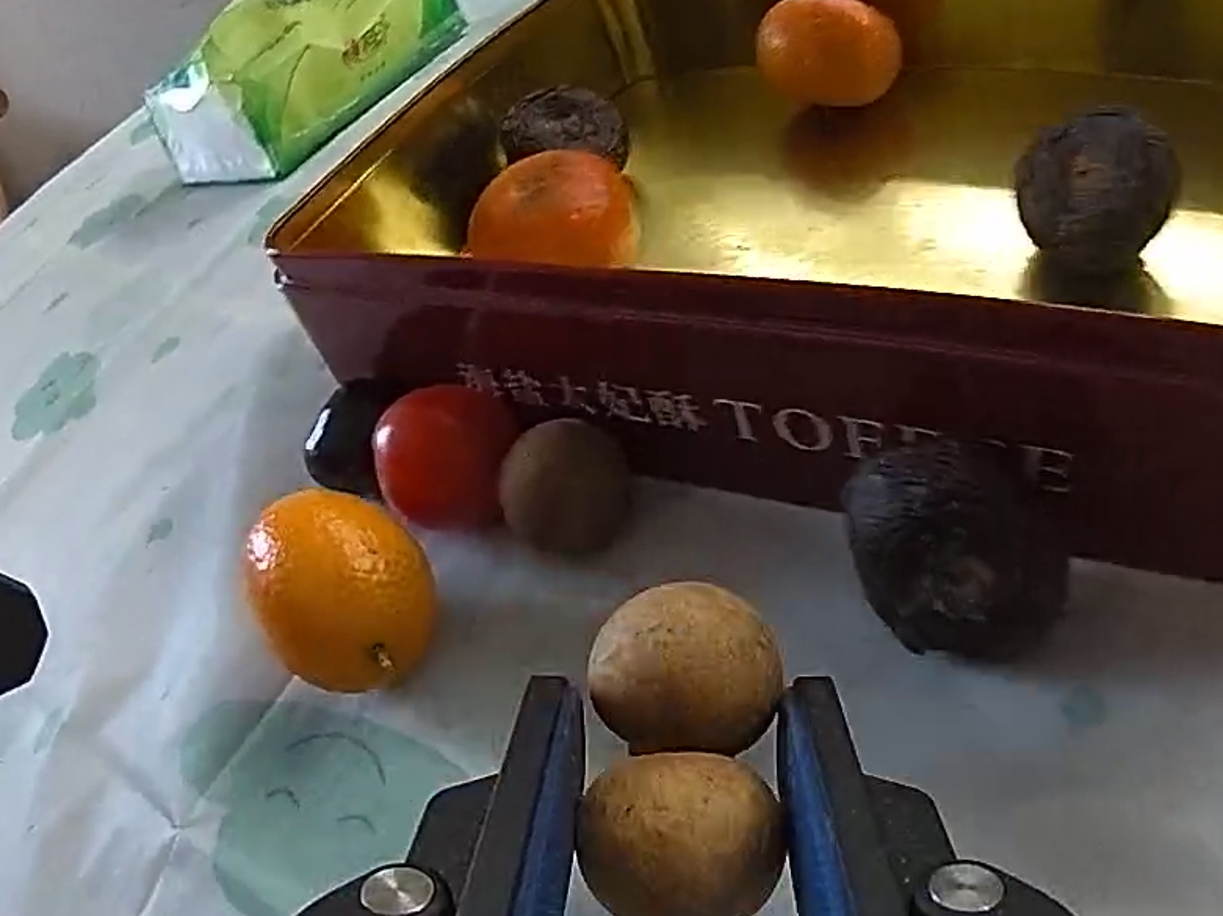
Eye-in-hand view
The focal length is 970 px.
toward the tan round fruit at 683,666, the camera-relative depth direction for the tomato at 443,453: closer
the brown kiwi at 566,484 is the destination; in depth from the camera, the tan round fruit at 683,666 goes farther
If the robot picked up the dark wrinkled fruit at 951,551, it would carry it to the brown kiwi at 566,484 by moving it to the left in the frame.
